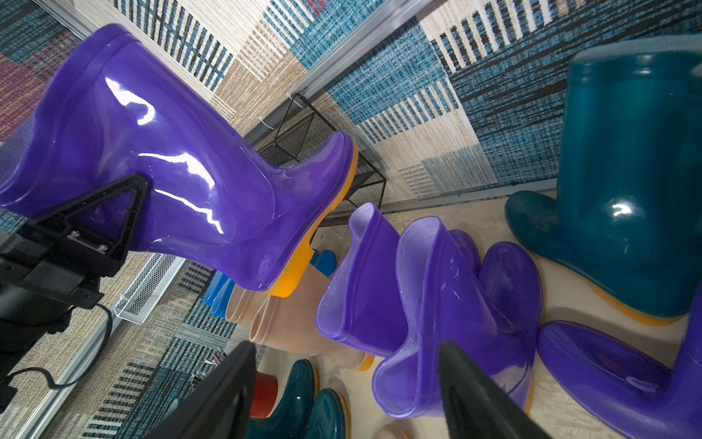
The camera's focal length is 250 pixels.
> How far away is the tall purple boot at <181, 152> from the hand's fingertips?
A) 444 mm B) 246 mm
B
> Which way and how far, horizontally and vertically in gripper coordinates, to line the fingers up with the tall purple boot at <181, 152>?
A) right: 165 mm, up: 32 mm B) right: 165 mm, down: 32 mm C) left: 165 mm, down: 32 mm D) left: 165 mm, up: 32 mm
D
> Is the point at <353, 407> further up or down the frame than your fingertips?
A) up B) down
B
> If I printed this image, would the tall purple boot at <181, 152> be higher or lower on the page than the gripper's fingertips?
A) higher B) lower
A
